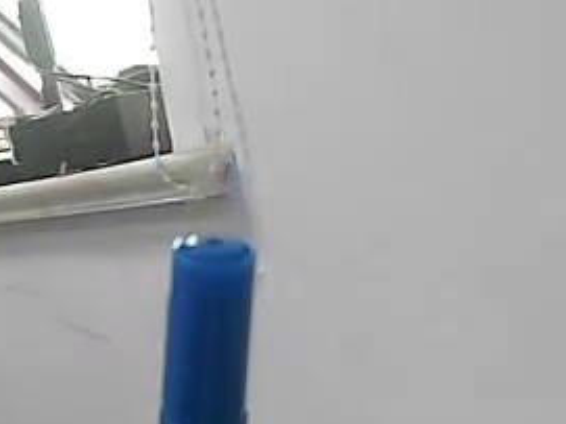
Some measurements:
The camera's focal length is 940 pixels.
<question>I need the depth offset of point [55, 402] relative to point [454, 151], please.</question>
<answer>Point [55, 402] is farther by 370 millimetres.</answer>
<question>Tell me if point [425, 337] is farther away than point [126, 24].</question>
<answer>no</answer>
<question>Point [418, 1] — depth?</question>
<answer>Depth: 541 millimetres.</answer>
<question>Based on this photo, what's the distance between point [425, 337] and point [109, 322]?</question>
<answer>approx 339 millimetres</answer>
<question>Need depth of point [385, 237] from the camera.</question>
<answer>581 millimetres from the camera.</answer>
